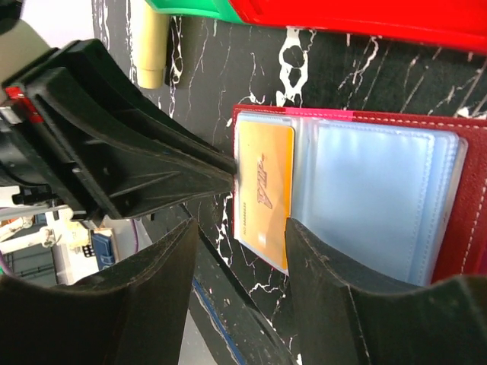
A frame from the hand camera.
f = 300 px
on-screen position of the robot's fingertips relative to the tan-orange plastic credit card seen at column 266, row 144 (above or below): Below.
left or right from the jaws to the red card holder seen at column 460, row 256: Right.
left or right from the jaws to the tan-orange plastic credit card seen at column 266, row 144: Right.
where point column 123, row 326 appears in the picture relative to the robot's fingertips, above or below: Below.
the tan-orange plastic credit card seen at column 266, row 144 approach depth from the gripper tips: 5.1 cm.
